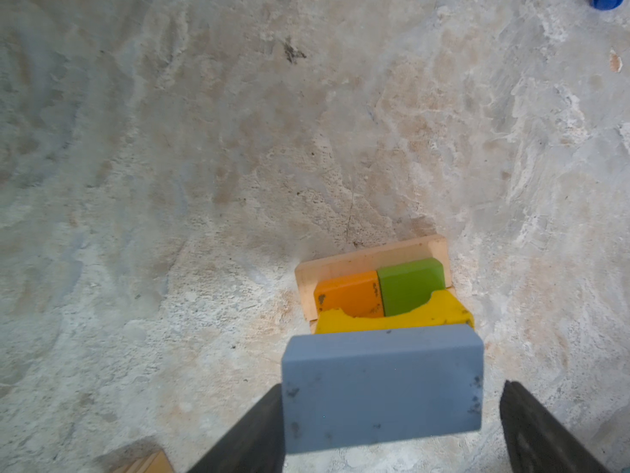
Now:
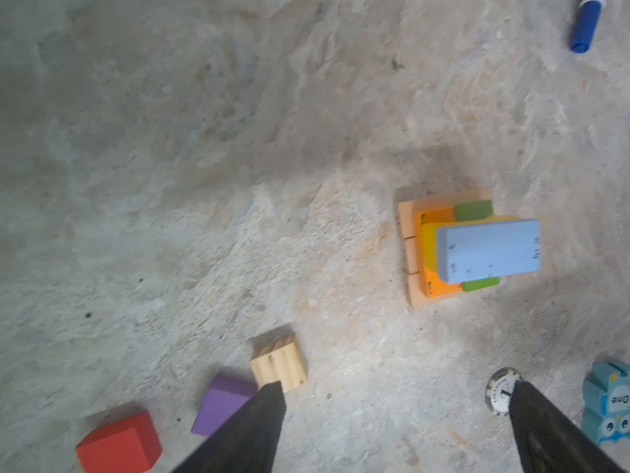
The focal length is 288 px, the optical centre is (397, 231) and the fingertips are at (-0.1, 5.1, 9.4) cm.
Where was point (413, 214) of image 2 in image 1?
[315, 290]
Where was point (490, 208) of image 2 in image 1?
[437, 276]
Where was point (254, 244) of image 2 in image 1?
[89, 332]
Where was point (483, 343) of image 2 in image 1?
[449, 449]
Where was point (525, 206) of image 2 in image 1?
[514, 255]
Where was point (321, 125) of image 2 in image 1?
[176, 155]
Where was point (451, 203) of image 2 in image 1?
[374, 271]
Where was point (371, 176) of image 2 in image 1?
[262, 226]
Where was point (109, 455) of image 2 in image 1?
out of view
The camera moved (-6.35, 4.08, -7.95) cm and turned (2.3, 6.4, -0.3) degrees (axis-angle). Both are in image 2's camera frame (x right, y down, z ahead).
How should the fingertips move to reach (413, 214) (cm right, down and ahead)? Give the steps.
Match in image 1: (315, 290)
Lens distortion: small
Corrected for the turn = (315, 290) rotated by (-2.3, -6.4, 0.3) degrees = (278, 304)
Parallax in x = 278 - 413 = -135 px
Pixels from centre = 278 - 397 = -119 px
Depth = (focal length * move right - pixels from centre * move ahead) / parallax = (288 * (-6.35) - (-119) * (-7.95)) / (-135) = (-1828.8 - 946.05) / (-135) = -2774.85 / (-135) = 20.6 cm
Right of the camera = (x - centre x) * depth / focal length = (413 - 397) * 20.6 / 288 = 1.1 cm
Down from the camera = (y - centre y) * depth / focal length = (214 - 231) * 20.6 / 288 = -1.2 cm
Offset = (right, down, depth) - fingertips = (1.1, -1.2, 20.6) - (-0.1, 5.1, 9.4) = (1.2, -6.3, 11.2) cm
Is that point where the fingertips would close? no
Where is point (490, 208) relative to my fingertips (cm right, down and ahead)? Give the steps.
Match in image 1: (437, 276)
Lens distortion: small
Corrected for the turn = (437, 276) rotated by (-2.3, -6.4, 0.3) degrees = (404, 288)
Parallax in x = 404 - 490 = -86 px
Pixels from centre = 404 - 397 = 7 px
Depth = (focal length * move right - pixels from centre * move ahead) / parallax = (288 * (-6.35) - 7 * (-7.95)) / (-86) = (-1828.8 - (-55.65)) / (-86) = -1773.15 / (-86) = 20.6 cm
Right of the camera = (x - centre x) * depth / focal length = (490 - 397) * 20.6 / 288 = 6.7 cm
Down from the camera = (y - centre y) * depth / focal length = (208 - 231) * 20.6 / 288 = -1.6 cm
Offset = (right, down, depth) - fingertips = (6.7, -1.6, 20.6) - (-0.1, 5.1, 9.4) = (6.8, -6.7, 11.2) cm
Is that point where the fingertips would close? no
